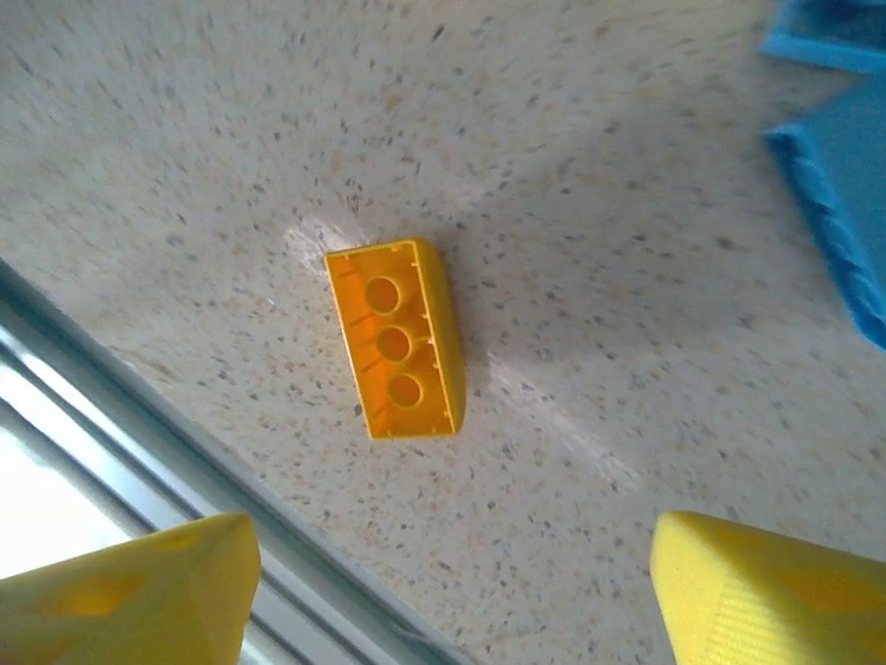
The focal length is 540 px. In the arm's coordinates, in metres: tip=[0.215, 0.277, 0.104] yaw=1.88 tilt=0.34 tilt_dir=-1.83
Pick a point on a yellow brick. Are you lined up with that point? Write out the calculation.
Yellow brick: pixel (395, 340)
Where the gripper would land: (534, 363)
Offset right in the picture ≈ -0.041 m
Offset up in the picture ≈ 0.011 m
Picture right, in the arm's axes = (cos(yaw), sin(yaw)) = (cos(1.88), sin(1.88)) = (-0.304, 0.953)
Picture up, in the arm's axes = (-sin(yaw), cos(yaw)) = (-0.953, -0.304)
Move = offset right × picture right + offset up × picture up = -0.041 × (-0.304, 0.953) + 0.011 × (-0.953, -0.304) = (0.002, -0.042) m
Target = tip + move = (0.215, 0.277) + (0.002, -0.042) = (0.217, 0.235) m
Length of the move = √(0.002² + (-0.042)²) = 0.042 m
Lined up (within 0.02 m)? 0.042 ≥ 0.02, so no
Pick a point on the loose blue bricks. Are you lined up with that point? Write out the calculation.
Loose blue bricks: pixel (838, 180)
Where the gripper would land: (534, 363)
Offset right in the picture ≈ 0.069 m
Offset up in the picture ≈ 0.059 m
Picture right, in the arm's axes = (cos(yaw), sin(yaw)) = (cos(1.88), sin(1.88)) = (-0.304, 0.953)
Picture up, in the arm's axes = (-sin(yaw), cos(yaw)) = (-0.953, -0.304)
Move = offset right × picture right + offset up × picture up = 0.069 × (-0.304, 0.953) + 0.059 × (-0.953, -0.304) = (-0.077, 0.048) m
Target = tip + move = (0.215, 0.277) + (-0.077, 0.048) = (0.138, 0.325) m
Length of the move = √((-0.077)² + 0.048²) = 0.091 m
Lined up (within 0.02 m)? 0.091 ≥ 0.02, so no
